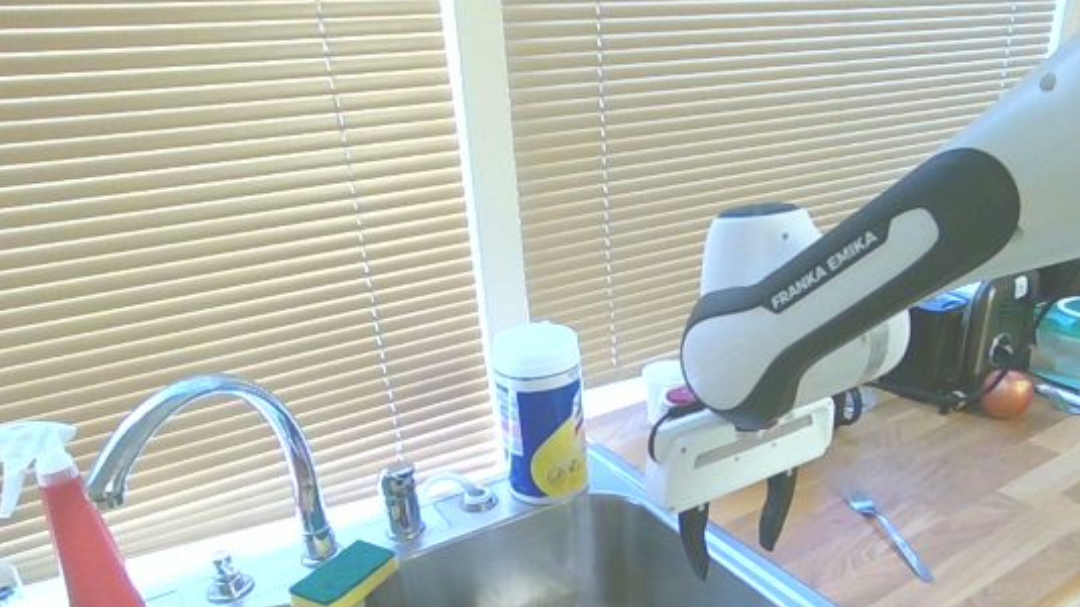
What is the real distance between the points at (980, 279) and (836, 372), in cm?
13.5
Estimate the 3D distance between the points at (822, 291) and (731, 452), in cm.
26.5
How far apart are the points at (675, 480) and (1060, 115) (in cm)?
39.5
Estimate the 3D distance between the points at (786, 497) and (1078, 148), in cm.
45.8
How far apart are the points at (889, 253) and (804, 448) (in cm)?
34.7
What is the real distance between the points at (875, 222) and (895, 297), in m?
0.043
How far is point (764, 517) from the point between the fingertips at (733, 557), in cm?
5.1
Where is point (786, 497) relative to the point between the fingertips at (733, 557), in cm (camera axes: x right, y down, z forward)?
5.0, -6.2, -1.0
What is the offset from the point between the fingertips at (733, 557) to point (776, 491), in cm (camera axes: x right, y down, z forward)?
3.8, -6.9, -1.7
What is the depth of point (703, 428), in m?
0.677
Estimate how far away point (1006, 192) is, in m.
0.393
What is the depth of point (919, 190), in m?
0.416
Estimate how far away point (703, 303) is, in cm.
55.6
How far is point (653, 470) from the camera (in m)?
0.687
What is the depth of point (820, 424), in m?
0.750
